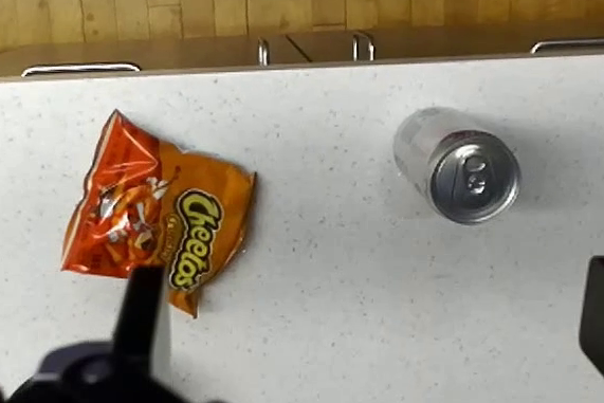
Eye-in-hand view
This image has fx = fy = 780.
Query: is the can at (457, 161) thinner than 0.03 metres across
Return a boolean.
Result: false
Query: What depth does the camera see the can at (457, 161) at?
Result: 0.459 metres
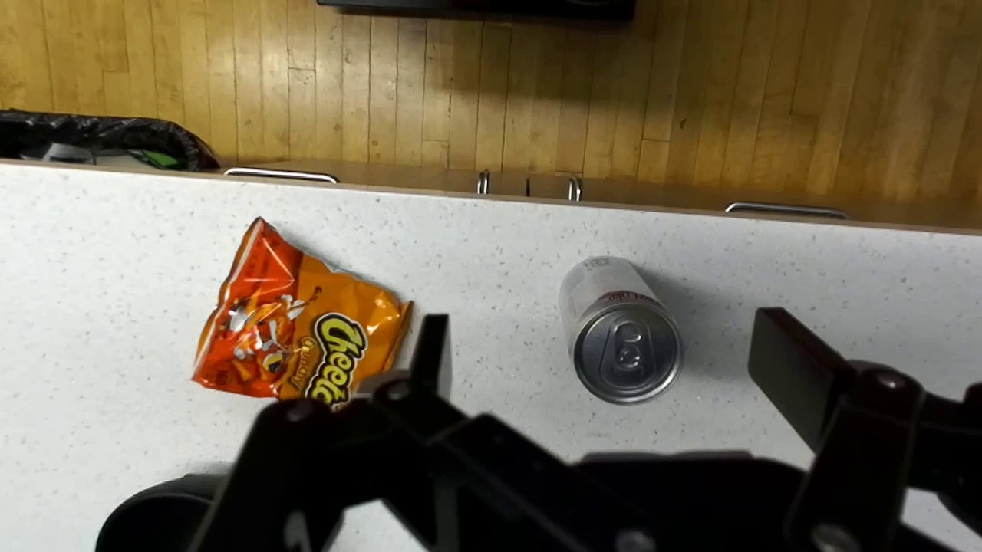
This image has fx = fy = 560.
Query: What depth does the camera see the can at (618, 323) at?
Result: 0.270 metres
